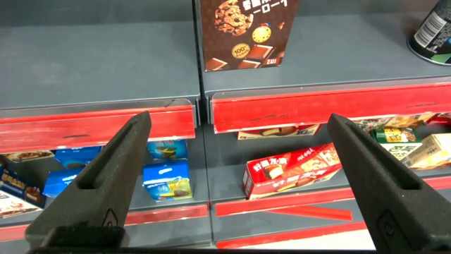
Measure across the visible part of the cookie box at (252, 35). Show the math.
Actual span ~ 9.8 cm
Opposite edges: (202, 35), (289, 35)
Span in the image = 289 - 202 = 87 px
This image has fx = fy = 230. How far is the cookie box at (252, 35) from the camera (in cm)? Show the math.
Distance from the camera = focal length * actual span / span in the image = 230 * 9.8 / 87 = 25.9 cm
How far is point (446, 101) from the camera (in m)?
0.307
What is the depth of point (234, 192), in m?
0.636
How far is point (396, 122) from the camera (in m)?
0.642
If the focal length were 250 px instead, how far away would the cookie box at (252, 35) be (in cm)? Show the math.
Distance from the camera = focal length * actual span / span in the image = 250 * 9.8 / 87 = 28.2 cm
